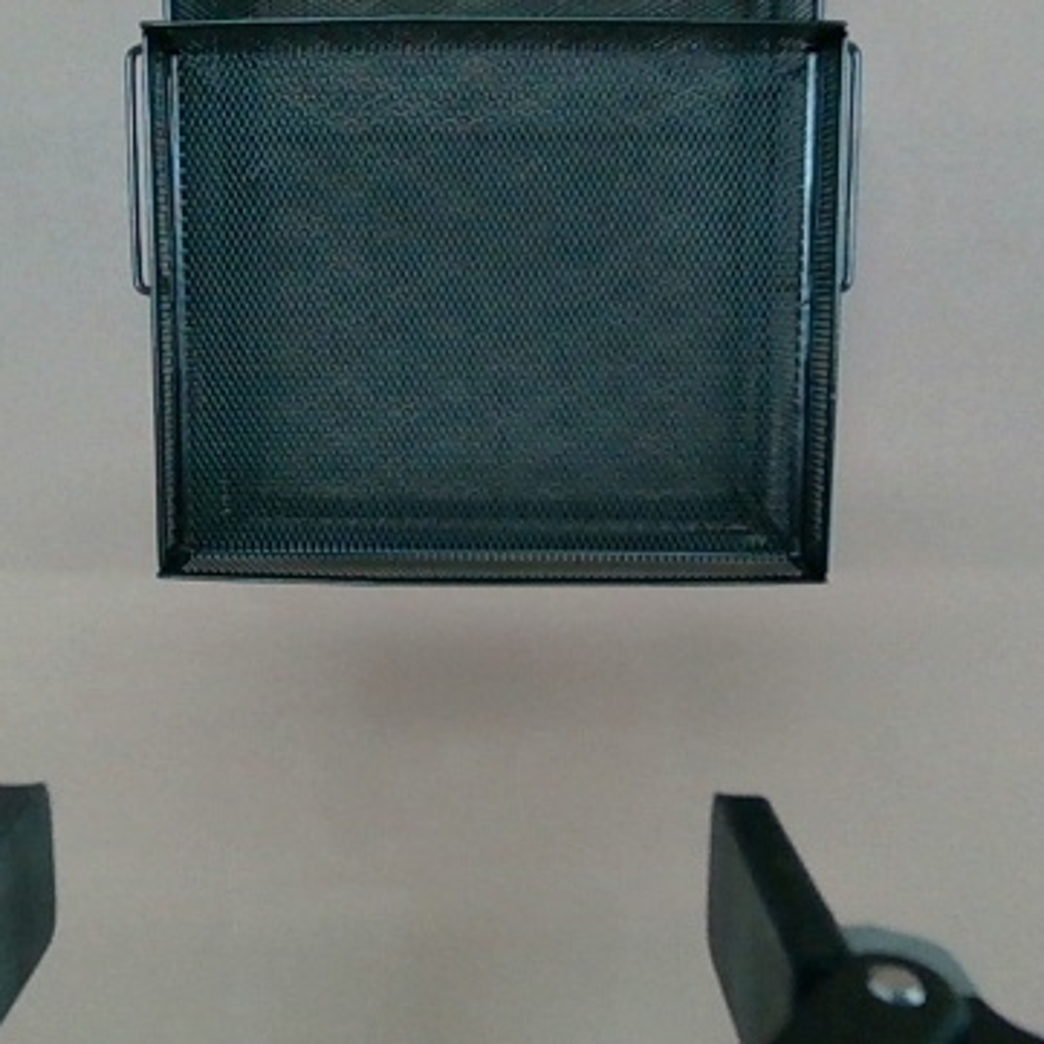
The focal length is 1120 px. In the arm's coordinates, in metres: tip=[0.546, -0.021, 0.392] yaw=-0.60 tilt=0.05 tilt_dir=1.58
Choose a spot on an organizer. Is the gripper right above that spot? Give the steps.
Organizer: pixel (493, 102)
Spot straight below the gripper: (457, 470)
Offset right in the picture: about 0.020 m
Offset up in the picture: about 0.178 m
Picture right, in the arm's axes = (cos(yaw), sin(yaw)) = (cos(-0.60), sin(-0.60)) = (0.825, -0.565)
Picture up, in the arm's axes = (-sin(yaw), cos(yaw)) = (0.565, 0.825)
Move = offset right * picture right + offset up * picture up = 0.020 * (0.825, -0.565) + 0.178 * (0.565, 0.825) = (0.117, 0.136) m
Target = tip + move = (0.546, -0.021) + (0.117, 0.136) = (0.663, 0.115) m
Length of the move = sqrt(0.117^2 + 0.136^2) = 0.179 m
Lined up (within 0.02 m)? 0.179 >= 0.02, so no
